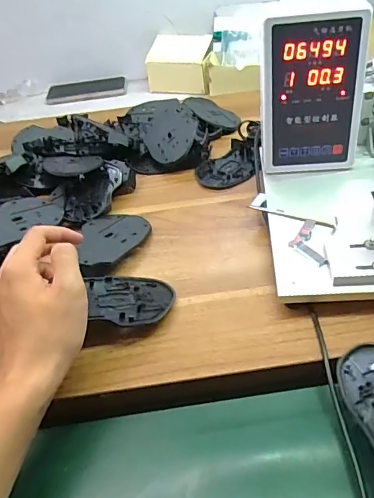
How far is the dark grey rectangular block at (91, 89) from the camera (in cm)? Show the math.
Endpoints: (46, 96), (126, 85)
Physical span ≈ 17.1 cm
Span in the image = √((126 − 46)² + (96 − 85)²) = 81 px
Focal length ≈ 450 px
Distance = focal length × physical span ÷ span in the image = 450 × 17.1 ÷ 81 = 95.0 cm
